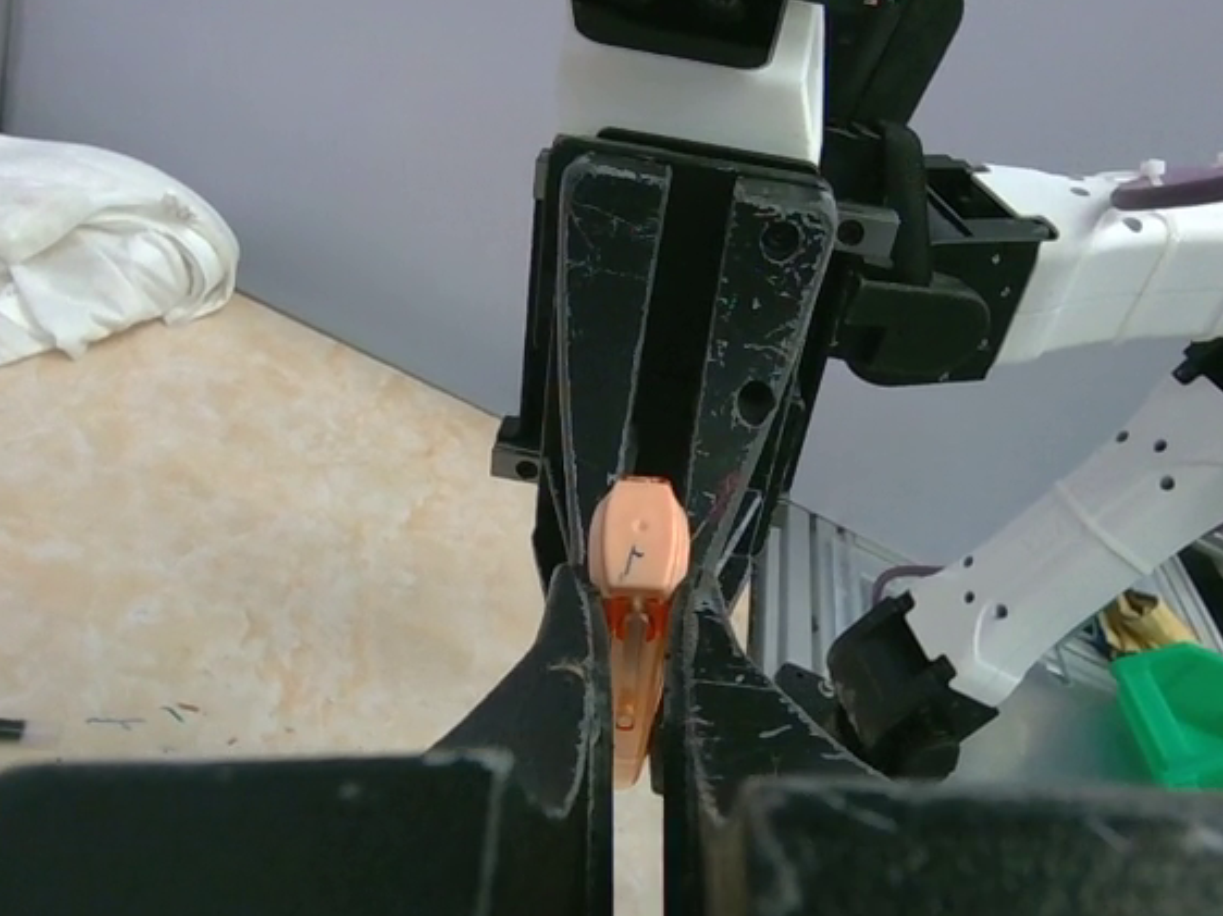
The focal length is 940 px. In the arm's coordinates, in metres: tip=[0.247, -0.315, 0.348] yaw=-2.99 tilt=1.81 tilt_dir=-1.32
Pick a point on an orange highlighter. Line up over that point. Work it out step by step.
Orange highlighter: at (638, 534)
Spot straight below the gripper: (644, 591)
Gap right in the picture ~ -0.006 m
Gap up in the picture ~ -0.002 m
Picture right, in the arm's axes = (cos(yaw), sin(yaw)) = (cos(-2.99), sin(-2.99)) = (-0.989, -0.151)
Picture up, in the arm's axes = (-sin(yaw), cos(yaw)) = (0.151, -0.989)
Move = gap right * picture right + gap up * picture up = -0.006 * (-0.989, -0.151) + (-0.002) * (0.151, -0.989) = (0.006, 0.003) m
New position = tip + move = (0.247, -0.315) + (0.006, 0.003) = (0.253, -0.312) m
Distance to move = sqrt(0.006**2 + 0.003**2) = 0.007 m
Lined up to begin with (within 0.02 m)? 0.007 < 0.02, so yes
